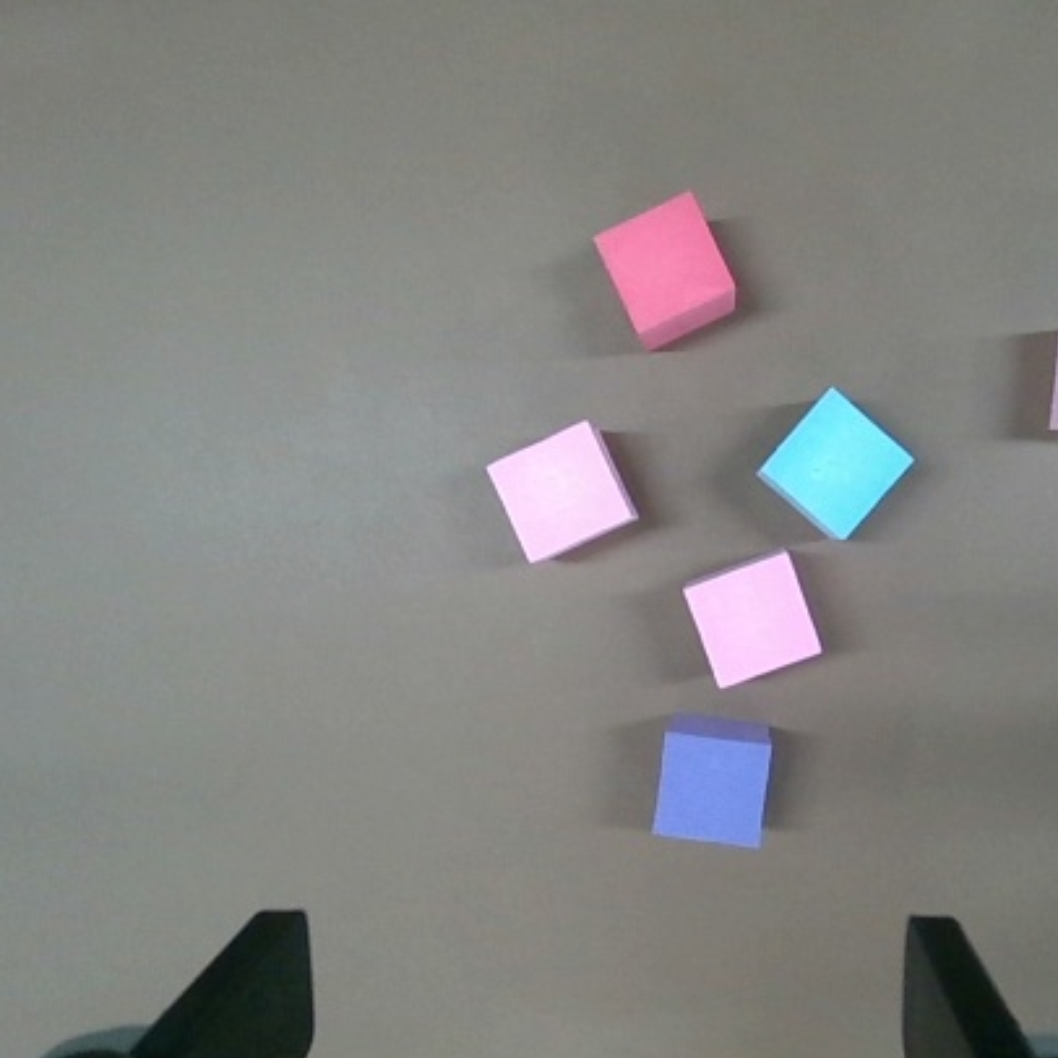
Question: Would pulling the pink cube @ (566, 501) toward the blue block @ (837, 462) mean dragging it to the left in the image?
[A] no
[B] yes
Answer: A

Question: After an up-down flip of the picture, where would the blue block @ (837, 462) sit relative to the pink cube @ (566, 501): right or left?
[A] right
[B] left
Answer: A

